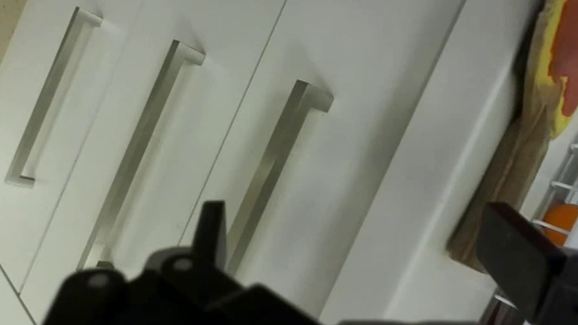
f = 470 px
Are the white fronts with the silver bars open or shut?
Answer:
They look shut
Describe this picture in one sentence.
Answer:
A tilted view shows white cabinet fronts with long silver handles, with black gripper parts along the bottom and a brown paper-like item and a white wire rack at the right.
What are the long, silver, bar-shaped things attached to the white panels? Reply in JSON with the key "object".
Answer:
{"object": "handles"}
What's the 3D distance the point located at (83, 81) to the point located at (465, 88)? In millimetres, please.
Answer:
541
